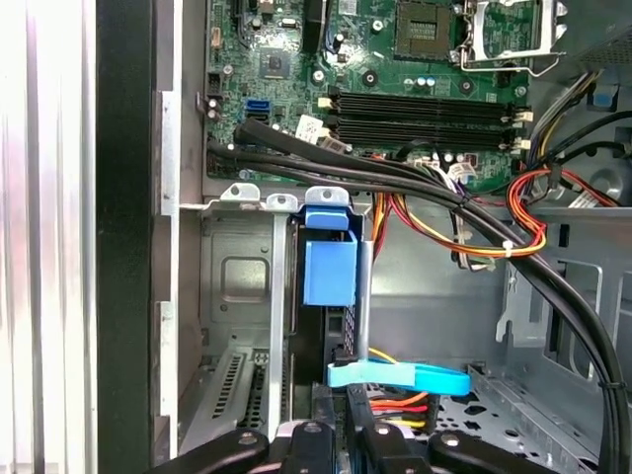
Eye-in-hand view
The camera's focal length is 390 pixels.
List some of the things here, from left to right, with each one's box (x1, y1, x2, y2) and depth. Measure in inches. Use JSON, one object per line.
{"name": "green motherboard", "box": [205, 0, 533, 191], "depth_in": 11.5}
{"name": "black cable bundle", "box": [208, 119, 632, 474], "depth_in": 8.9}
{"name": "blue plastic latch", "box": [303, 231, 357, 306], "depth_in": 6.3}
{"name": "blue plastic latch", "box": [305, 205, 350, 231], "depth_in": 6.0}
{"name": "blue plastic latch", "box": [328, 360, 471, 396], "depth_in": 6.4}
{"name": "black memory slot", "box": [329, 87, 514, 125], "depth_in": 11.4}
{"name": "black memory slot", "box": [334, 119, 514, 151], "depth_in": 11.4}
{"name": "metal CPU socket bracket", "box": [455, 0, 568, 77], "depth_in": 11.6}
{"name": "black cable bundle", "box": [544, 111, 632, 160], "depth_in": 11.3}
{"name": "blue plastic latch", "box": [592, 93, 612, 108], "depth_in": 12.5}

